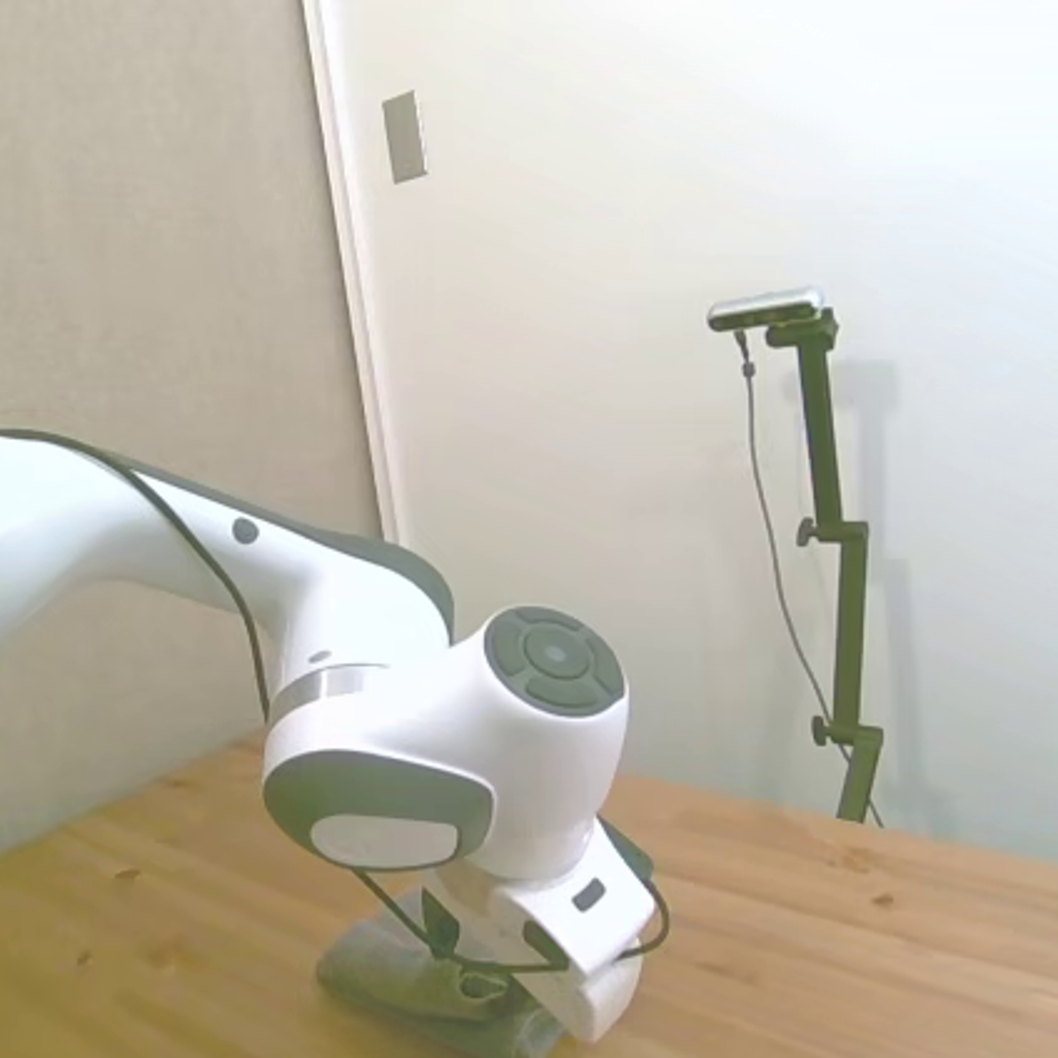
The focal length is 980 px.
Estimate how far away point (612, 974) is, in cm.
53.4
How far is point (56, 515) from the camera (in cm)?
40.7
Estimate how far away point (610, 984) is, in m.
0.532
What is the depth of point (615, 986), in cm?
53.5
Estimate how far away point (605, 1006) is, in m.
0.533
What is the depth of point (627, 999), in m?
0.554
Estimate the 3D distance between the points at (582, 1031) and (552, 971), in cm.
4.0
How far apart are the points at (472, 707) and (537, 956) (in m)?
0.207
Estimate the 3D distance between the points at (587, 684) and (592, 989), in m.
0.190
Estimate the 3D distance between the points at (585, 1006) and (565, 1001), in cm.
2.4
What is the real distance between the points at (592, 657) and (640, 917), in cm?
16.7
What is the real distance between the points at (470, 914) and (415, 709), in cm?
21.7
